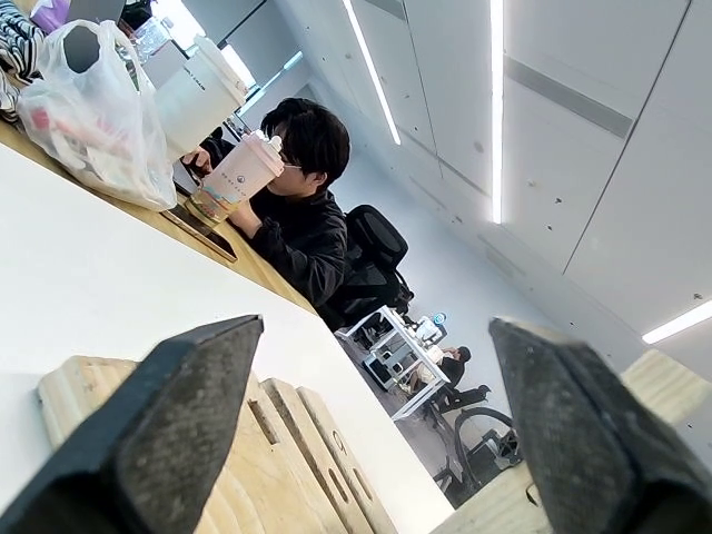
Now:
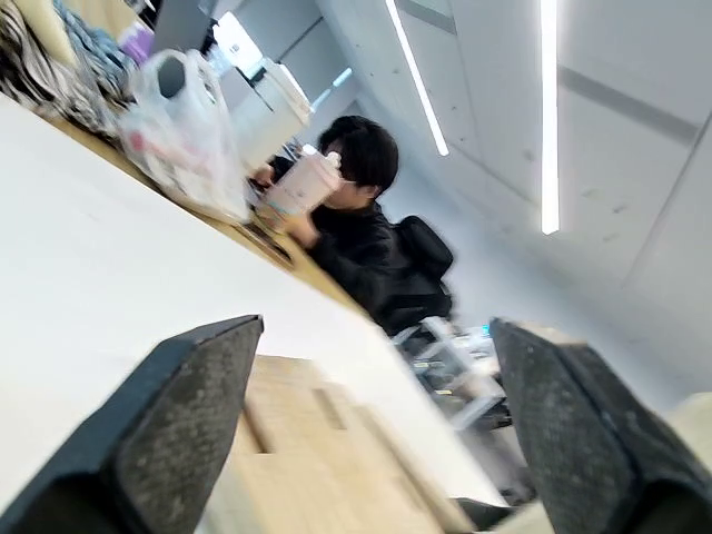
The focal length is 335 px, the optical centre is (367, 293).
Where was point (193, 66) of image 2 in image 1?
[107, 38]
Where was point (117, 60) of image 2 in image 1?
[21, 31]
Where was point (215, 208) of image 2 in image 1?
[136, 193]
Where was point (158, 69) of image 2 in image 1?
[65, 40]
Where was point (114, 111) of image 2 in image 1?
[16, 87]
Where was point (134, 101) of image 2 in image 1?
[39, 76]
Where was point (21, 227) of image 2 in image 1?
out of view
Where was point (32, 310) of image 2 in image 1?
out of view
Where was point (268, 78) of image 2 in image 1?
[198, 53]
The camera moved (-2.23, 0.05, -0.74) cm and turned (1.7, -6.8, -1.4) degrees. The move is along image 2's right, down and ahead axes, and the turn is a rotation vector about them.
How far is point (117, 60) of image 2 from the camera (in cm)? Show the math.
In image 1: (21, 31)
Lens distortion: too large to triangulate
Depth: about 45.2 cm
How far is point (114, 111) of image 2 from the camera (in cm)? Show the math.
In image 1: (16, 87)
Lens distortion: too large to triangulate
Depth: about 41.9 cm
